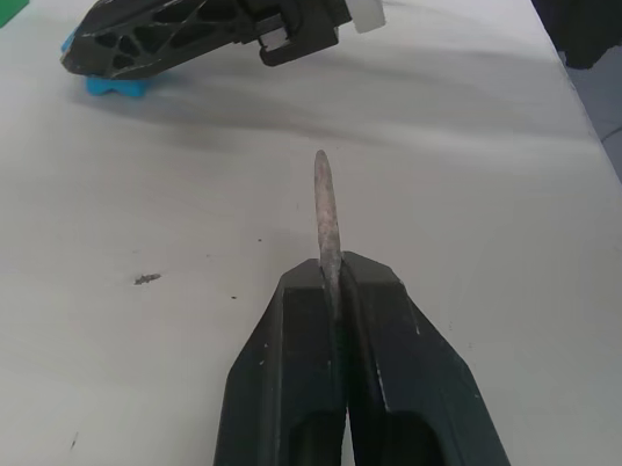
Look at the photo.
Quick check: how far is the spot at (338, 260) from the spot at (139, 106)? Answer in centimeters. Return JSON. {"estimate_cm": 12.7}
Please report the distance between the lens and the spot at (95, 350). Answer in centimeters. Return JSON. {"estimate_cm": 11.6}
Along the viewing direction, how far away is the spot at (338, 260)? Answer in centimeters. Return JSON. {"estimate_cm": 9.2}
